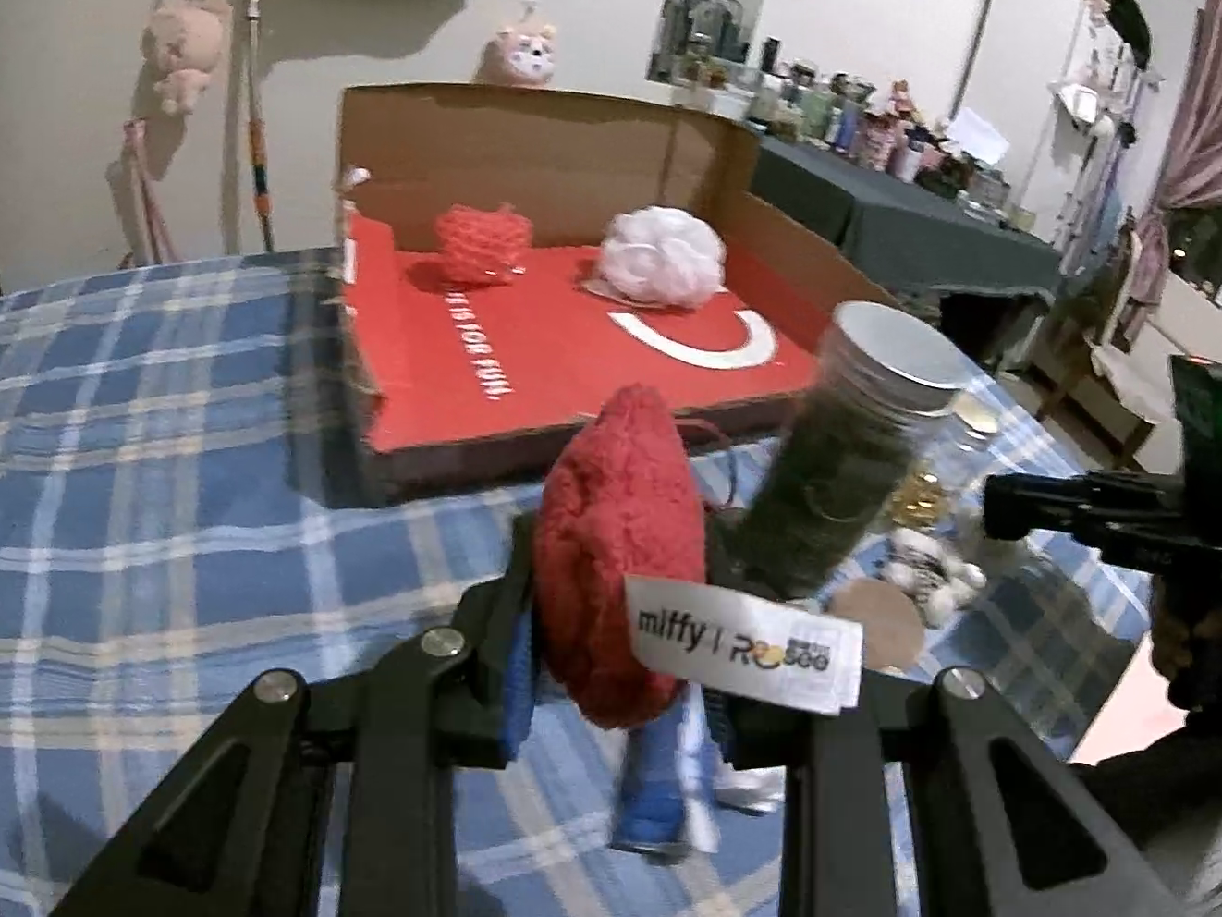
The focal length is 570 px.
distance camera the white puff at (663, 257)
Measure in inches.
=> 16.1 in
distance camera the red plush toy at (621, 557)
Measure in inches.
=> 3.3 in
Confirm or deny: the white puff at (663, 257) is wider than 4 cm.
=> yes
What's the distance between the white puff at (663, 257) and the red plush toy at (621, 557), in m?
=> 0.351 m
